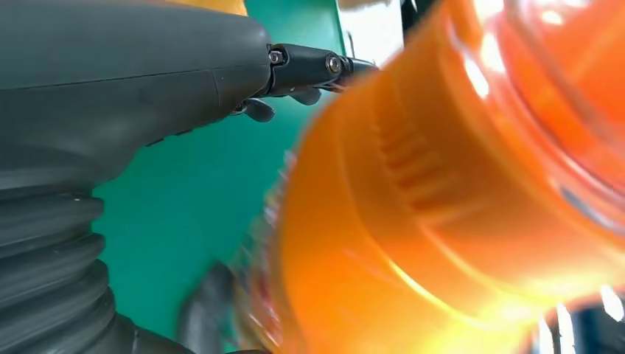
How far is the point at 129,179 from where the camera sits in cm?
30.5
